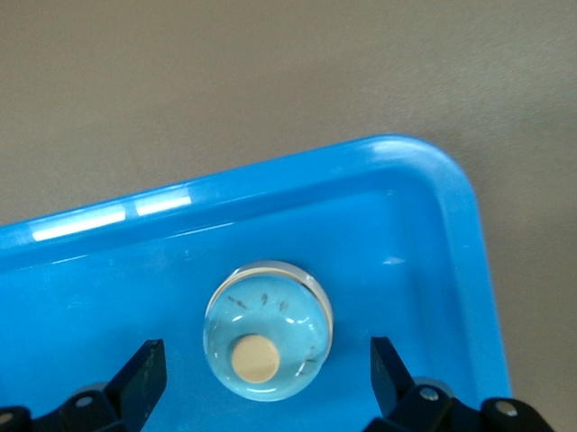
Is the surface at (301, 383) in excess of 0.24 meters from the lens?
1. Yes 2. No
2

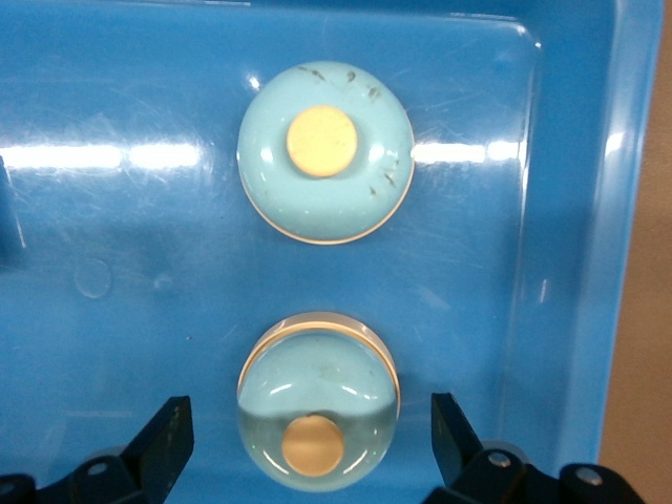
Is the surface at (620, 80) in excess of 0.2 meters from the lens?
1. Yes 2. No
2

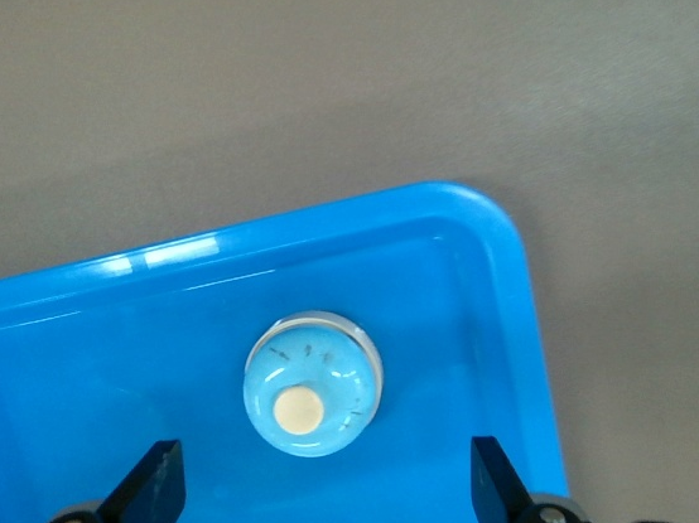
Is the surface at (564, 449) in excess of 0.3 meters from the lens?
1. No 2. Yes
1

